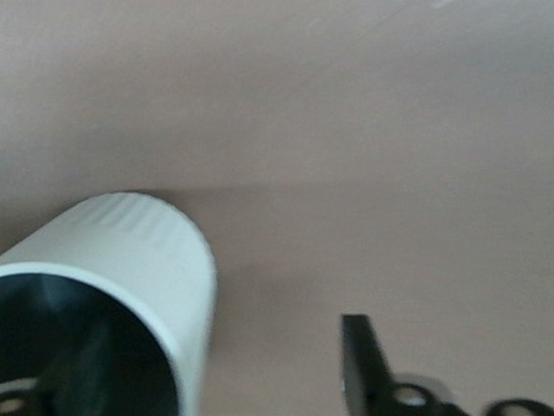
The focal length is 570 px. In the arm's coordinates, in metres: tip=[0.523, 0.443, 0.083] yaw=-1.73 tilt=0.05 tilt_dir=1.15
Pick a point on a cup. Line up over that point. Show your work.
Cup: at (143, 247)
Where the gripper would land: (243, 254)
Error right in the picture ≈ -0.028 m
Error up in the picture ≈ 0.021 m
Picture right, in the arm's axes = (cos(yaw), sin(yaw)) = (cos(-1.73), sin(-1.73)) = (-0.159, -0.987)
Picture up, in the arm's axes = (-sin(yaw), cos(yaw)) = (0.987, -0.159)
Move = error right × picture right + error up × picture up = -0.028 × (-0.159, -0.987) + 0.021 × (0.987, -0.159) = (0.025, 0.024) m
Goal = tip + move = (0.523, 0.443) + (0.025, 0.024) = (0.548, 0.467) m
Length of the move = √(0.025² + 0.024²) = 0.035 m
Already lined up (within 0.02 m)? 0.035 ≥ 0.02, so no
